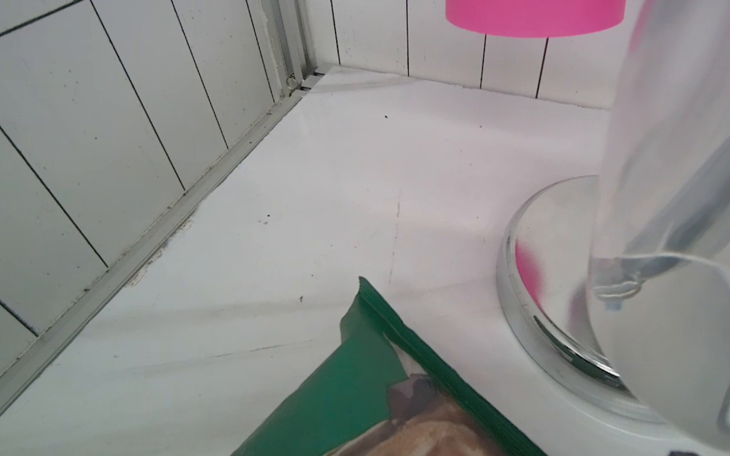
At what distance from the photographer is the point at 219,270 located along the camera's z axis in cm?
27.0

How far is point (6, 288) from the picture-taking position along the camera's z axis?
290 mm

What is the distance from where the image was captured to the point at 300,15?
44.7 centimetres

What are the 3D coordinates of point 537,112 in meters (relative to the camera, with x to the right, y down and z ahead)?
(0.161, -0.100, 0.367)

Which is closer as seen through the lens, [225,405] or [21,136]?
[225,405]

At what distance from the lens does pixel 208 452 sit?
19.4 centimetres

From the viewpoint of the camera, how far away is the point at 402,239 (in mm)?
270

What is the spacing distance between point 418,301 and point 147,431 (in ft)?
0.449

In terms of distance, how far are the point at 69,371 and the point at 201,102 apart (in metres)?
0.239

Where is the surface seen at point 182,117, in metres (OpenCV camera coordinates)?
(-0.146, -0.087, 0.386)

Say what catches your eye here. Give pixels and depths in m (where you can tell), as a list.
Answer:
- green crisp bag [408,445]: 0.129 m
- chrome glass holder [536,276]

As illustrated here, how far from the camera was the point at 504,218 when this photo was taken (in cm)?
27.3

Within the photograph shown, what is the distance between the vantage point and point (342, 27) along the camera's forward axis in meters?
0.440

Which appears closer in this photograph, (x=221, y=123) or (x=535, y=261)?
(x=535, y=261)

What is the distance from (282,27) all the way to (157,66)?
5.53 inches

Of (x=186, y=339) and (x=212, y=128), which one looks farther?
(x=212, y=128)

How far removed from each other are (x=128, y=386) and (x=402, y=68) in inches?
13.60

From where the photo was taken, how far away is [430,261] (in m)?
0.255
